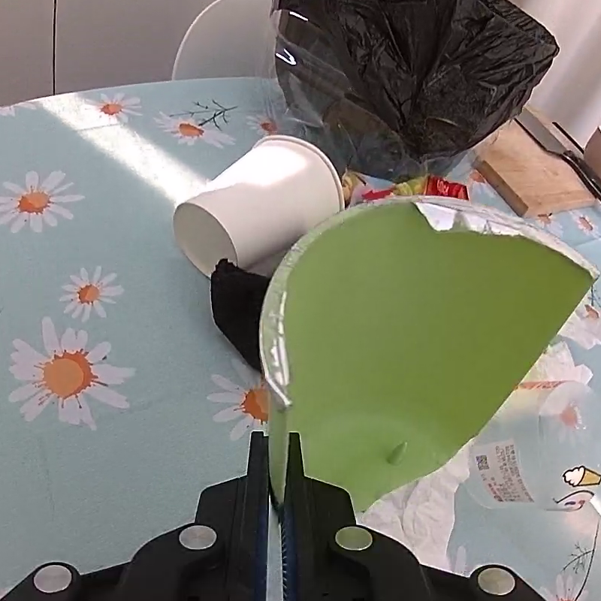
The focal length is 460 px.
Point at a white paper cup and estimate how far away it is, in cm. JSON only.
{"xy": [282, 188], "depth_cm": 26.0}
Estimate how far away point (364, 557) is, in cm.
7.2
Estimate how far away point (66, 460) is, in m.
0.201
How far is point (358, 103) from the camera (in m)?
0.300
